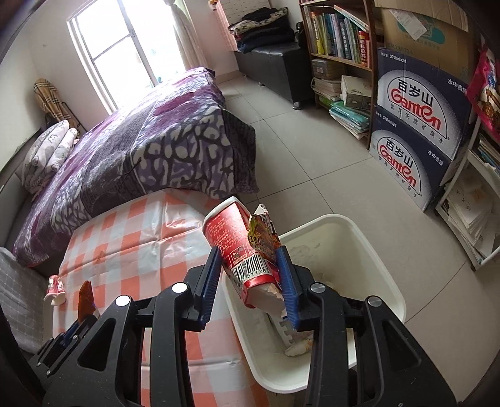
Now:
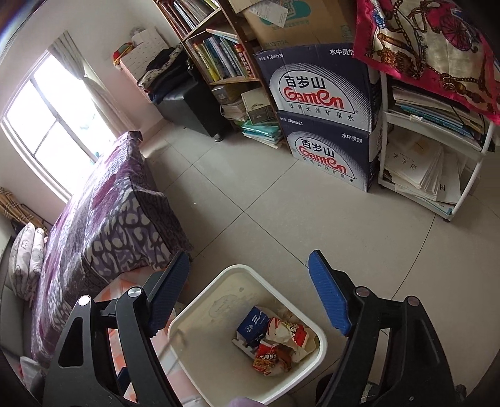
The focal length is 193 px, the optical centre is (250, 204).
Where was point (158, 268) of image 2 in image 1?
[216, 196]
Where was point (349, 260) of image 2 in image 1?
[395, 263]
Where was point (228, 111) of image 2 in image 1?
[320, 86]
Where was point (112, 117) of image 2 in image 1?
[188, 50]
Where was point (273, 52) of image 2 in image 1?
[397, 54]
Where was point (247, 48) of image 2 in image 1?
[372, 39]
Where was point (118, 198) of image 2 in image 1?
[198, 110]
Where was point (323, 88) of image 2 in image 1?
[430, 105]
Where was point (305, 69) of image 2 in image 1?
[421, 83]
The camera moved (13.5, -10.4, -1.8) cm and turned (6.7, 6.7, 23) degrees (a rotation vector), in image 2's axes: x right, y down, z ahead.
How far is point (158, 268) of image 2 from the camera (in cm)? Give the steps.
Match in image 1: (216, 196)
Lens distortion: too large to triangulate
Depth by eye ≈ 49.7 cm
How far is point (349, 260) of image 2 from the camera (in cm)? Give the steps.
Match in image 1: (395, 263)
Lens distortion: too large to triangulate
Depth by eye ≈ 48.4 cm
